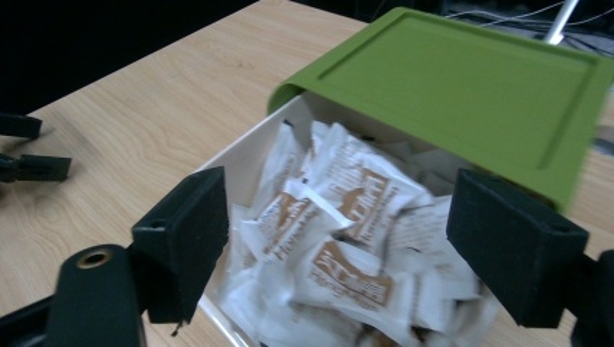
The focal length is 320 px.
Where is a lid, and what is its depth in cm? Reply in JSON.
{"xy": [465, 87], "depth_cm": 16.9}
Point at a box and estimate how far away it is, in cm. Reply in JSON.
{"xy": [239, 153], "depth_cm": 17.1}
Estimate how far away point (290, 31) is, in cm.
50.0
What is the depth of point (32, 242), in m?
0.270
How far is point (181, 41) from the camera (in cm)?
50.1
